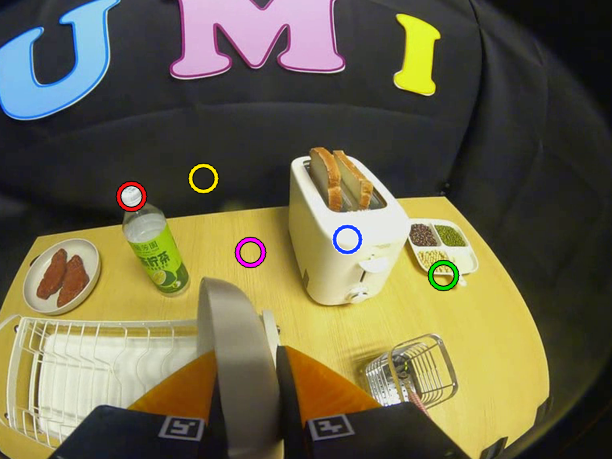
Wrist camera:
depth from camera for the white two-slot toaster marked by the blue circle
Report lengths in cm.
28.3 cm

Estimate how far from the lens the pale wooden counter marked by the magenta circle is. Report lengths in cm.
45.2 cm

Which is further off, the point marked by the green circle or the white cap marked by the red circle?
the point marked by the green circle

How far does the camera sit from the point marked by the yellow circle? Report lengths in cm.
53.4 cm

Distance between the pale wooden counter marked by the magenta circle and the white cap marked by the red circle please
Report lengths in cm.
24.6 cm

